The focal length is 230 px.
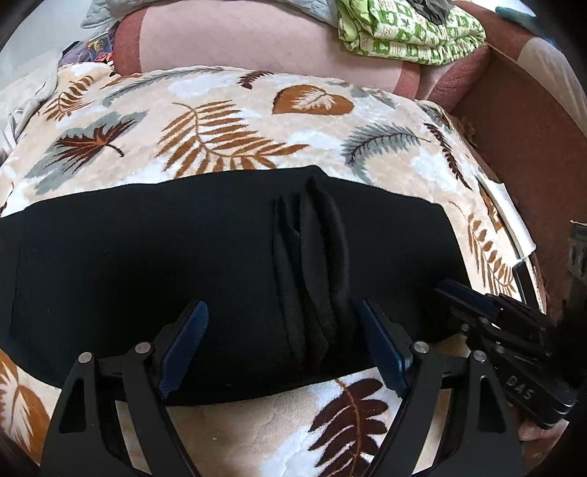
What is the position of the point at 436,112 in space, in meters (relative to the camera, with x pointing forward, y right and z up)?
(0.439, 0.424, 0.351)

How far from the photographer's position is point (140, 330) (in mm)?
100

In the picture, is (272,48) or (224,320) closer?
(224,320)

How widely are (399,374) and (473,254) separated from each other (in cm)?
24.1

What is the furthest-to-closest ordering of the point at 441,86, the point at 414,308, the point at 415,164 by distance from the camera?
1. the point at 441,86
2. the point at 415,164
3. the point at 414,308

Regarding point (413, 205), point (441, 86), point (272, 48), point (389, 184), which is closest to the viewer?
point (413, 205)

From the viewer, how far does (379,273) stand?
0.137 m

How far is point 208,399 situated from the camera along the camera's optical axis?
3.73 inches

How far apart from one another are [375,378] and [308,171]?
16.3cm

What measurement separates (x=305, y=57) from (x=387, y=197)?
1.382 ft

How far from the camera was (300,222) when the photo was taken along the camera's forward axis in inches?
5.60

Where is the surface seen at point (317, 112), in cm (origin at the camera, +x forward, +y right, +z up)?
(28.1, 5.0, 18.1)

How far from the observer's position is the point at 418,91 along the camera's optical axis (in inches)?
18.42

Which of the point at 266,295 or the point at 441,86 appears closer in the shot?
the point at 266,295

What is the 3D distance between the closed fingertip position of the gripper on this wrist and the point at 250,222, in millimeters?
52

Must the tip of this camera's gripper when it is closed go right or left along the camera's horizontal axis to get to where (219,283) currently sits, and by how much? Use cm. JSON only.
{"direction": "left", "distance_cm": 3.5}

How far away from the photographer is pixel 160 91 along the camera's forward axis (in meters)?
0.250

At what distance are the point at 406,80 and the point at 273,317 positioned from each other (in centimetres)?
64.6

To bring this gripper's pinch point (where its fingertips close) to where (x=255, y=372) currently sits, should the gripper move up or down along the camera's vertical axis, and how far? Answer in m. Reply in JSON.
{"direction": "down", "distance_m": 0.036}

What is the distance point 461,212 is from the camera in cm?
23.1

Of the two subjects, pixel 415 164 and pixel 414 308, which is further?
pixel 415 164

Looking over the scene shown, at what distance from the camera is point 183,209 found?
0.454 feet

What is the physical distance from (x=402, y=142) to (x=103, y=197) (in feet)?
1.221

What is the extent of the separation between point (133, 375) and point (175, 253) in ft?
0.263

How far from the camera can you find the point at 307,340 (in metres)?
0.116

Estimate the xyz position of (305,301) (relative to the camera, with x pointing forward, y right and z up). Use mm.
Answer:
(124, 13, -35)

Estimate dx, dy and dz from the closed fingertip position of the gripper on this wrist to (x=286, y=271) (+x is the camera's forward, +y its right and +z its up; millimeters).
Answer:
(0, 3, 16)
